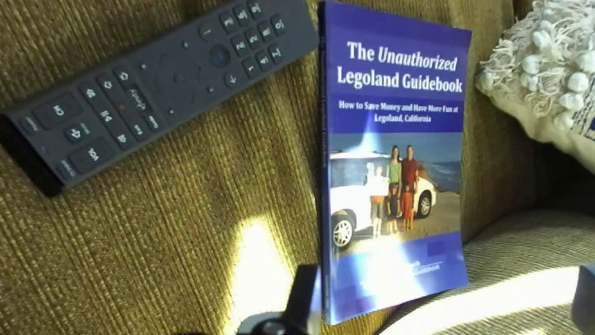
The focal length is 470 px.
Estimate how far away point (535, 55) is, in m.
0.432
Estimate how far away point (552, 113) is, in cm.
43.5
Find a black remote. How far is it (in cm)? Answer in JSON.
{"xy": [152, 94], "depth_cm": 25.0}
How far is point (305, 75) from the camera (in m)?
0.326
